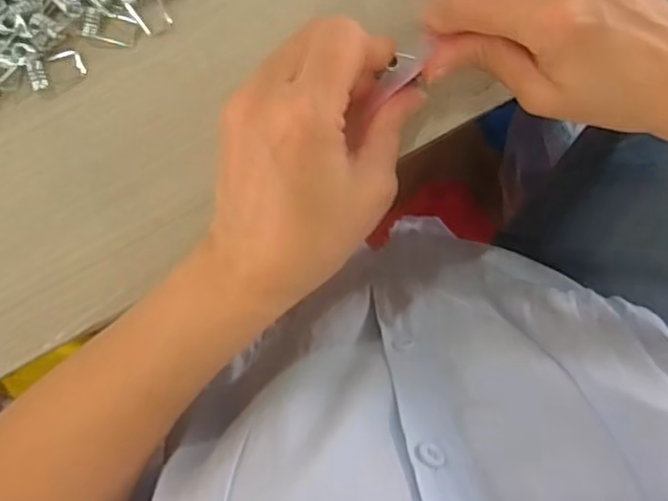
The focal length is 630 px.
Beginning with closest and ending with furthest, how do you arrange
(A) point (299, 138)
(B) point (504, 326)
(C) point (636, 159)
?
(A) point (299, 138)
(B) point (504, 326)
(C) point (636, 159)

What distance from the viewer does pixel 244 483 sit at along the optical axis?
23.4cm

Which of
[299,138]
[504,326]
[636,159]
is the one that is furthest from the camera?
[636,159]

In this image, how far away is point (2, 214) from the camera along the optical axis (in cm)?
30.4

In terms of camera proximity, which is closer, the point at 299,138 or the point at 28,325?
the point at 299,138

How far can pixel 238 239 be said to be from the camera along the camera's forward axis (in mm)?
250

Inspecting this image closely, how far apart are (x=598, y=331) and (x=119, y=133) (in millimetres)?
241

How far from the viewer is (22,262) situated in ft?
1.007

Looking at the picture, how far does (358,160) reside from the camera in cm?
25.2

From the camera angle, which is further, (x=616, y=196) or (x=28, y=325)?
(x=616, y=196)

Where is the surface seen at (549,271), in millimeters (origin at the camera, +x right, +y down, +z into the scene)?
(146, 12, 418)

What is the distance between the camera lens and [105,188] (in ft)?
0.982

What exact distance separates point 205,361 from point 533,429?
12.8 cm

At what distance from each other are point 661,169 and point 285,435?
0.268 metres

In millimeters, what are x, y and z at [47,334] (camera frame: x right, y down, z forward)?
(-129, 35, 314)

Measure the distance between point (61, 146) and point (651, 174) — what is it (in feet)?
1.071

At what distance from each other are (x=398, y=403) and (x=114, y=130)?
0.578ft

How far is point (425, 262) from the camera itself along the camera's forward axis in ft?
1.372

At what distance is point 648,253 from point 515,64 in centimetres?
19.4

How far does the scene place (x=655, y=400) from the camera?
226mm

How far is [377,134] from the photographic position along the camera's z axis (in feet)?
0.853

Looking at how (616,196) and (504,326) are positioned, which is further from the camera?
(616,196)

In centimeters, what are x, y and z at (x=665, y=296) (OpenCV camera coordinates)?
(20.6, 2.7, 37.9)
